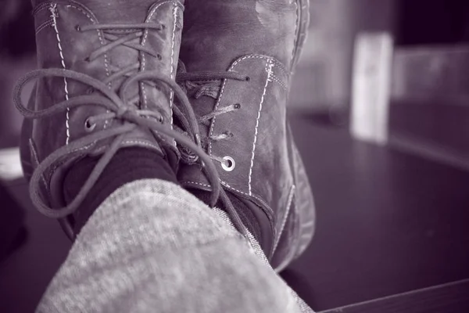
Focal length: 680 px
The distance from the camera to the dark sock at column 112, row 178 is 463 millimeters.
As far as I can tell, the shoelace at column 114, row 113 is 493 millimeters from the camera.
The actual distance between the dark sock at column 112, row 178 and the shoelace at column 114, row 113 is close to 55 millimeters.
